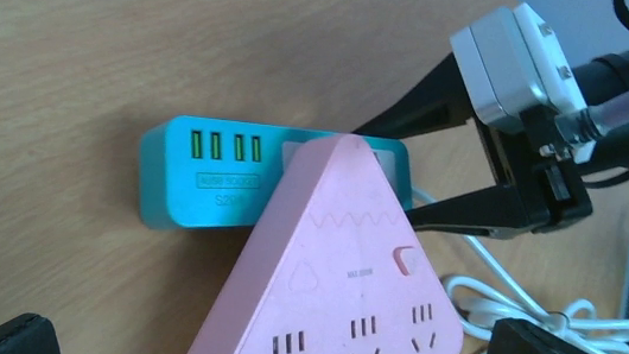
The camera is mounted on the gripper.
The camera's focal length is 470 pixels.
Scanning this image right to left, as in Arabic, would you reach the teal socket strip at pixel (215, 164) after or before the centre?
A: after
B: before
A
Which side of the pink triangular adaptor at pixel (328, 289) is the inner side, facing the teal socket strip at pixel (215, 164), in the image, left or right?
A: right
B: left
B
